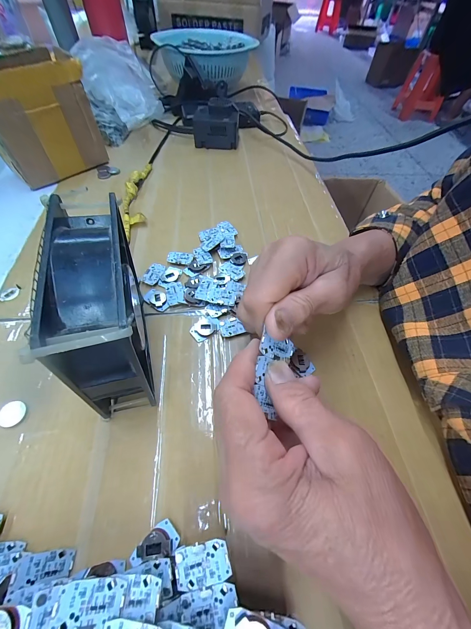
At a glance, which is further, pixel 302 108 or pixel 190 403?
pixel 302 108

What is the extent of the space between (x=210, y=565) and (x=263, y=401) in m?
0.088

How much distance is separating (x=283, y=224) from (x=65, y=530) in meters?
0.365

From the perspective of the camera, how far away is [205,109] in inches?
18.15

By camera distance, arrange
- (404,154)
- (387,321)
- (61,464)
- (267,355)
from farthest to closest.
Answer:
(404,154)
(387,321)
(61,464)
(267,355)

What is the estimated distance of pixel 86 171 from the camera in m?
0.395

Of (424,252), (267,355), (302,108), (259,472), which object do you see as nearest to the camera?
(259,472)

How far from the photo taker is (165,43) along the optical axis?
1.664ft

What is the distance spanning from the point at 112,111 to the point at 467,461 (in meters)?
0.670

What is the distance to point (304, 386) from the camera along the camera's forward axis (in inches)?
5.53

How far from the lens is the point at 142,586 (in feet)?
0.422

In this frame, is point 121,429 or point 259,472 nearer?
point 259,472

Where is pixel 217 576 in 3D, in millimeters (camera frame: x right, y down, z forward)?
(-9, 137, 133)

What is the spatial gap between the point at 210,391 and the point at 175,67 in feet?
2.228

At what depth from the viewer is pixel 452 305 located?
0.208m

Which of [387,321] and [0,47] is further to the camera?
[0,47]

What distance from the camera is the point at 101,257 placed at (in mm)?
141

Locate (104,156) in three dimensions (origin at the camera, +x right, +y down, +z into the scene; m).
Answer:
(-0.209, -0.252, 0.408)

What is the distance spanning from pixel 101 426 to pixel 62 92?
1.322 ft

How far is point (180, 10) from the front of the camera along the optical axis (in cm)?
84.8

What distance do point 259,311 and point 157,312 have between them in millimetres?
135

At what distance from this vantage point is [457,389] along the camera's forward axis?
0.178 meters

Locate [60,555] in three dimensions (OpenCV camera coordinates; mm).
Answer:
(-107, 147, 156)
